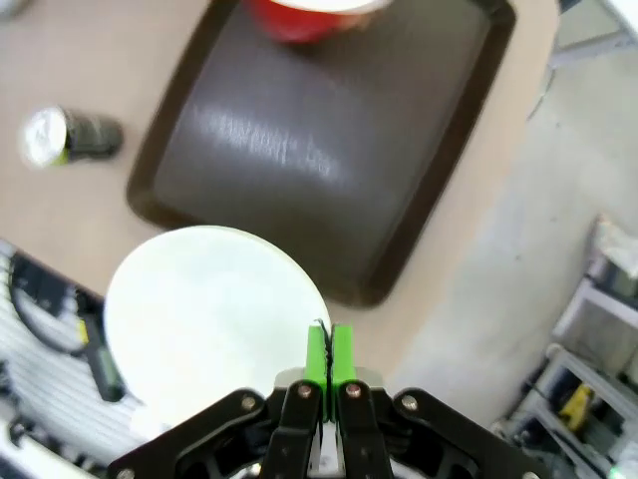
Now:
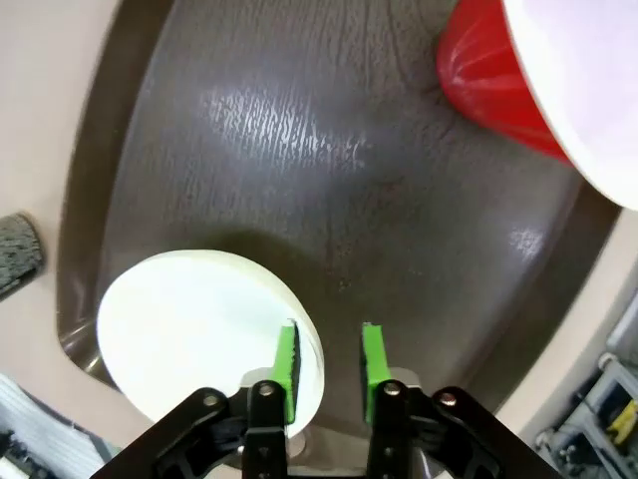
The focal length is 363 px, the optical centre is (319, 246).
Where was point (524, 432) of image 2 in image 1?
[478, 421]
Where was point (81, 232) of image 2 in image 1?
[166, 117]
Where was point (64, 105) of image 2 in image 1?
[160, 48]
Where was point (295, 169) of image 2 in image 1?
[296, 89]
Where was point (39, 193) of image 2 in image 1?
[129, 100]
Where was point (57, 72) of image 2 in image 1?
[157, 29]
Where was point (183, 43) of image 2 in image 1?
[242, 24]
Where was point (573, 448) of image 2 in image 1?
[527, 433]
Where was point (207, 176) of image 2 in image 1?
[249, 91]
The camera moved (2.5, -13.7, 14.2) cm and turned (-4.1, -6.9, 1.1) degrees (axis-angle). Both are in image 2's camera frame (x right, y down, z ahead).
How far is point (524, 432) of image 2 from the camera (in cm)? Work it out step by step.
Same point in image 1: (478, 421)
Lens distortion: too large to triangulate
Depth by eye ≈ 141.3 cm
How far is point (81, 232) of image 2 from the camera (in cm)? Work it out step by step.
Same point in image 1: (166, 117)
Lens distortion: too large to triangulate
Depth by eye ≈ 17.8 cm
